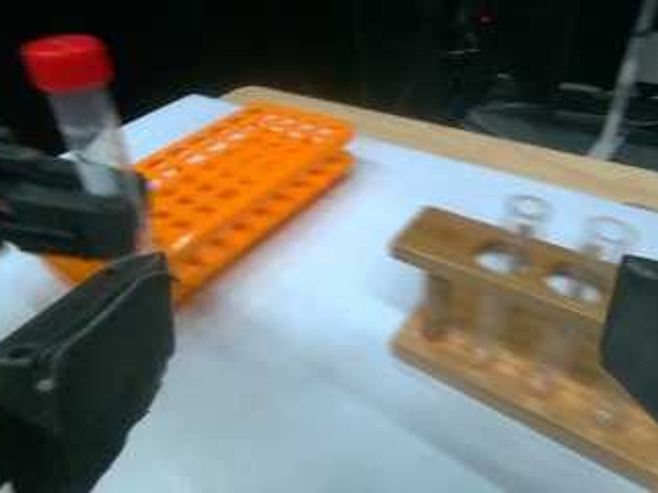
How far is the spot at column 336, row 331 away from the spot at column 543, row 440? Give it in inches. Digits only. 5
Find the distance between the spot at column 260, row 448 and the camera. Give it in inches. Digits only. 9
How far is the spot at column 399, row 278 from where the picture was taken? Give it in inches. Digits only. 12
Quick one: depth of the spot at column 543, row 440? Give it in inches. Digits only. 8
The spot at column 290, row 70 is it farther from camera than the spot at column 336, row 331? Yes
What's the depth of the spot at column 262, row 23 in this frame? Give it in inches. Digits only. 59
